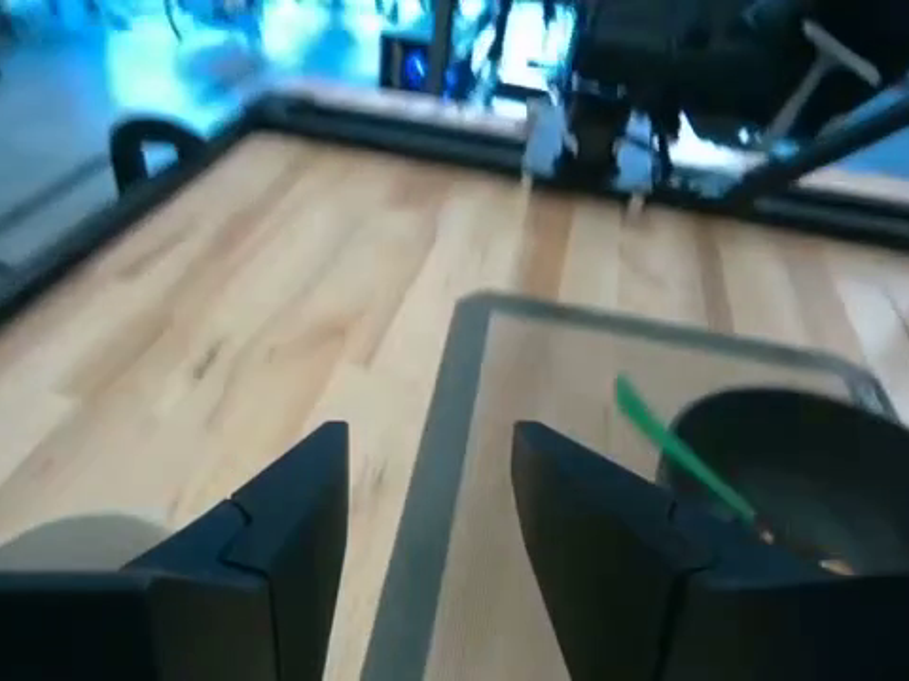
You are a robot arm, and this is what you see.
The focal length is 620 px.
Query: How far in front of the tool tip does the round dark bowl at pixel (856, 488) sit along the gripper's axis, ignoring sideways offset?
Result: I'd say 16.1 cm.
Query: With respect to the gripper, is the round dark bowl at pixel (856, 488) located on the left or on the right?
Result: Pretty sure it's right.
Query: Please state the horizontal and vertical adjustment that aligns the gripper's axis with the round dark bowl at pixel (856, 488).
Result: It's 22.4 cm right and 11.2 cm down.
